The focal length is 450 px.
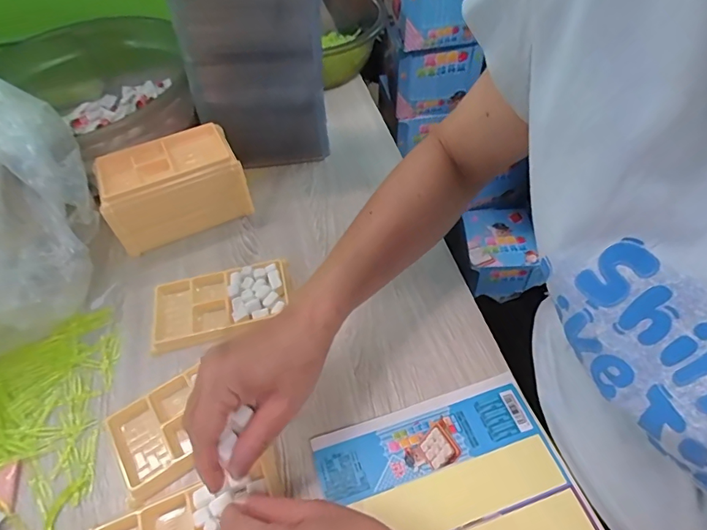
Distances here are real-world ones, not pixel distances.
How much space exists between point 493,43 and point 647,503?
0.313 m

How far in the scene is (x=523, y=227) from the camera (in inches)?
38.49

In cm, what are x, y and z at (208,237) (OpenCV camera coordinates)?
(-16.3, -3.1, 50.1)

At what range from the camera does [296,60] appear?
0.466 metres

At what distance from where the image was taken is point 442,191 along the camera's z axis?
0.385 metres

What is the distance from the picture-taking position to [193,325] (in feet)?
1.354

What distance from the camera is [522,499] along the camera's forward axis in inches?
12.41

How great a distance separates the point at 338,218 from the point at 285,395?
0.250 m

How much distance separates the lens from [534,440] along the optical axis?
33.9cm

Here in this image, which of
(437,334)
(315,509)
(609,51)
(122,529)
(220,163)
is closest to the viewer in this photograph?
(609,51)

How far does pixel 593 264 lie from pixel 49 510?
0.413 m

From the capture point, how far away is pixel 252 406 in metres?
0.301

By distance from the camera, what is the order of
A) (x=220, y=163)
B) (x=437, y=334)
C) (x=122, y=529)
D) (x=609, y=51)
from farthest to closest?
(x=220, y=163) > (x=437, y=334) > (x=122, y=529) > (x=609, y=51)

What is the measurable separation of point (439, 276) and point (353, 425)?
167 millimetres

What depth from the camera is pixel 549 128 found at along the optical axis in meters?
0.245

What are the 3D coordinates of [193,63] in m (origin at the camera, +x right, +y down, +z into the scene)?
(-0.164, -0.206, 0.456)

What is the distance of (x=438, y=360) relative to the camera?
15.33 inches

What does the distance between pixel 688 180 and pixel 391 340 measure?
0.256 metres

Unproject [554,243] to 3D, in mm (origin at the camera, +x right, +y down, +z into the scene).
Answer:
(117, -13, 258)

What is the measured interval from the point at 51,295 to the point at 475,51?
2.353 ft

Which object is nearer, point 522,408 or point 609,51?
point 609,51

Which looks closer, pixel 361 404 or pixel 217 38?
pixel 361 404

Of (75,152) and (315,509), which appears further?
(75,152)
